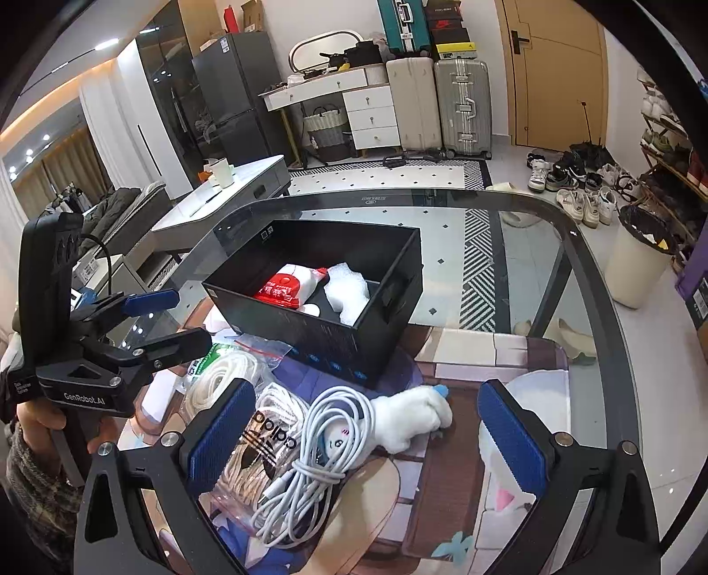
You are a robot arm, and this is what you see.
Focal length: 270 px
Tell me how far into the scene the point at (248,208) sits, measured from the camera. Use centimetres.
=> Close to 55.3 cm.
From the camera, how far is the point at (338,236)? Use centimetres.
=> 26.8 cm from the camera.
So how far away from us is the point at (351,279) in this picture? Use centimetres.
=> It's about 26.5 cm away.
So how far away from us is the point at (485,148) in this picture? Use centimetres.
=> Approximately 148.0 cm.
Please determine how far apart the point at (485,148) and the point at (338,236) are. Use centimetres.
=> Best guess: 177.4 cm.
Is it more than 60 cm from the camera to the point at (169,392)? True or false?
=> false
